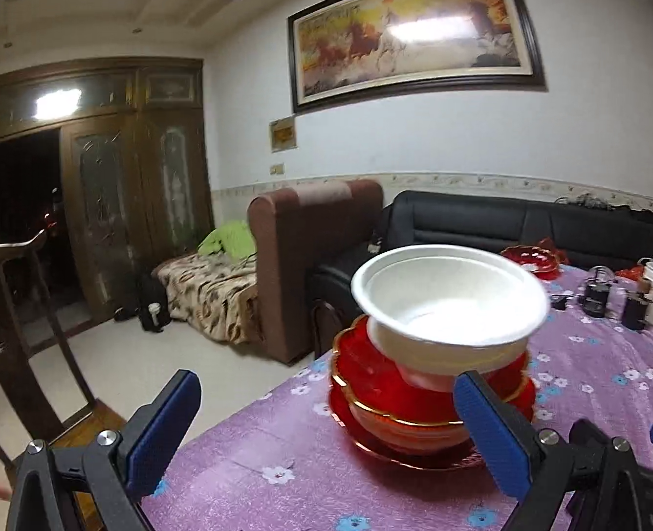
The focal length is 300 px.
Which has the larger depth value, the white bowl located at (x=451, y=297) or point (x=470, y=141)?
point (x=470, y=141)
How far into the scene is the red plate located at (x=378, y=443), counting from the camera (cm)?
19.1 centimeters
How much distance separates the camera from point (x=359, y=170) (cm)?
210.1 centimeters
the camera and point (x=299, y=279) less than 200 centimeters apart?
yes
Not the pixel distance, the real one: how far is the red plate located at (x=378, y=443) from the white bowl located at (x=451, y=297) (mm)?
145 millimeters
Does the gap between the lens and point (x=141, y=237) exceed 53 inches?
yes
